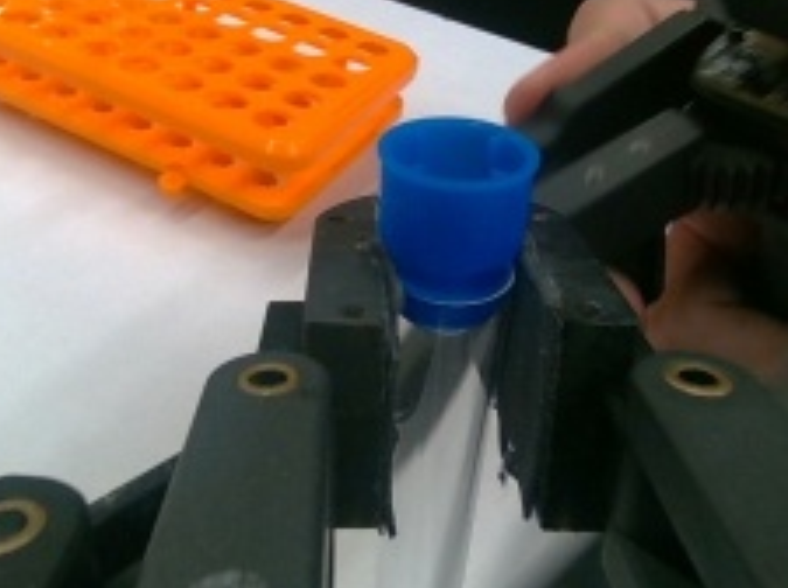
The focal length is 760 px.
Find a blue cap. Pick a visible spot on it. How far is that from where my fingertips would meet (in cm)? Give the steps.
Where the fingertips would meet: pixel (424, 265), depth ≈ 11.2 cm
Blue cap: pixel (460, 208), depth ≈ 8.7 cm
Forward = object depth - fingertip depth = 8.7 - 11.2 = -2.5 cm
Right of the fingertips ≈ 0.2 cm
Down from the fingertips ≈ -0.7 cm
Distance = sqrt(forward^2 + right^2 + down^2) = sqrt((-2.5)^2 + 0.2^2 + (-0.7)^2) = 2.6 cm
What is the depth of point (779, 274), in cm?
16.1
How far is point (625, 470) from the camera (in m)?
0.078
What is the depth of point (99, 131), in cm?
33.4
